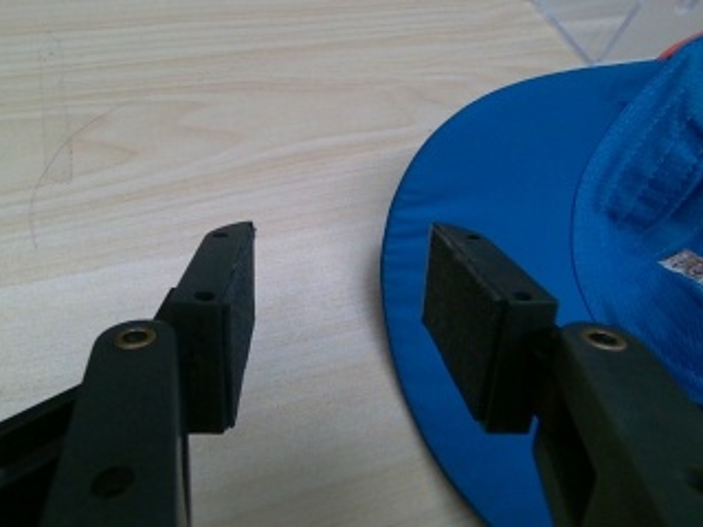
[request] Let me check the distance from pixel (275, 174) to pixel (633, 86). I need it in m. Format: JSON
[reply] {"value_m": 0.130}
[request] I'd like the distance from the camera to pixel (275, 174). I need it in m. Format: JSON
[reply] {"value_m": 0.182}
[request] How much distance separates the camera from pixel (150, 137) (m)? Format: JSON
[reply] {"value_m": 0.182}
[request] how far away is pixel (688, 27) from pixel (464, 216)
I need it in m. Format: JSON
[reply] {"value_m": 0.183}
[request] What is the distance between the camera and pixel (688, 27) (m)? Format: JSON
[reply] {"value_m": 0.246}
[request] need distance pixel (273, 446) to pixel (163, 84)
I need it in m. Format: JSON
[reply] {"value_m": 0.155}
